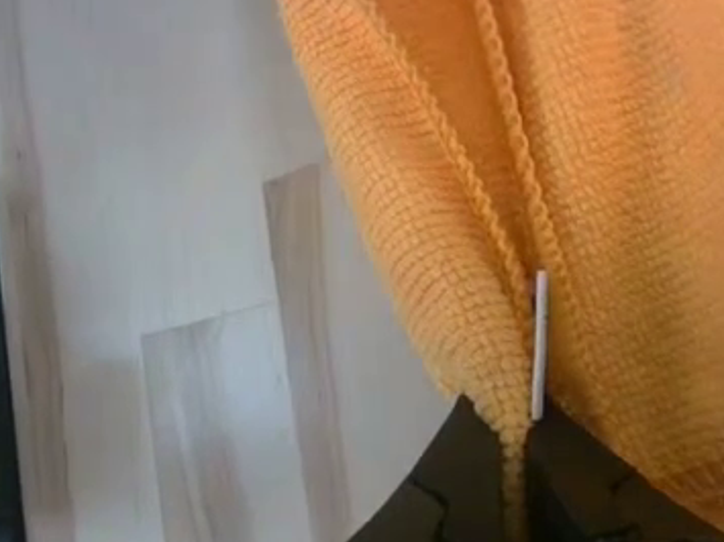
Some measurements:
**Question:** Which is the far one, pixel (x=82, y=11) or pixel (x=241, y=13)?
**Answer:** pixel (x=82, y=11)

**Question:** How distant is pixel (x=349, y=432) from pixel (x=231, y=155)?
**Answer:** 6.5 centimeters

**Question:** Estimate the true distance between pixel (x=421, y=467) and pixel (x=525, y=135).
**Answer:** 5.6 centimeters

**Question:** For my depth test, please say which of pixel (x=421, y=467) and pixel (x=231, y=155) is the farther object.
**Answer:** pixel (x=231, y=155)

